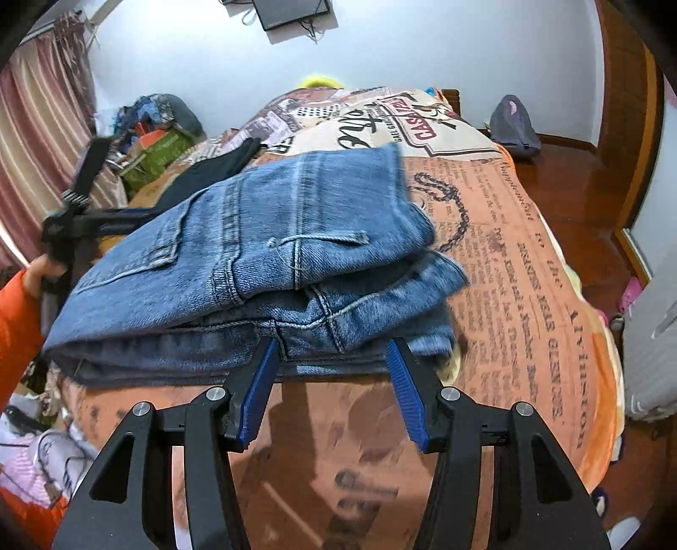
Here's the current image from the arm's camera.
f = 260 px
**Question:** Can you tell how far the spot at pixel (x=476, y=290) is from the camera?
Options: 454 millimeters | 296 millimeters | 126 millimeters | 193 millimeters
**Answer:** 193 millimeters

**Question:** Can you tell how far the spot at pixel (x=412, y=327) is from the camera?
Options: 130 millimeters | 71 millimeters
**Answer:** 130 millimeters

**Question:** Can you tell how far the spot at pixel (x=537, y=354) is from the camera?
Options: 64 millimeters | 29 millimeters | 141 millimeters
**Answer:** 141 millimeters

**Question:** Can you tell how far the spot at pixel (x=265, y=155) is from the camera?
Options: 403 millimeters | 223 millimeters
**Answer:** 403 millimeters

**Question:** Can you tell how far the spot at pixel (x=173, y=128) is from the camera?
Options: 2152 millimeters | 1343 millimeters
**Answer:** 1343 millimeters

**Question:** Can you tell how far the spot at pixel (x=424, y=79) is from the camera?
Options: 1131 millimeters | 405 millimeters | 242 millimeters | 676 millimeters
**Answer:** 1131 millimeters

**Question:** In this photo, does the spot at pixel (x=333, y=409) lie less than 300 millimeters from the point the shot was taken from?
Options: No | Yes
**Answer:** Yes

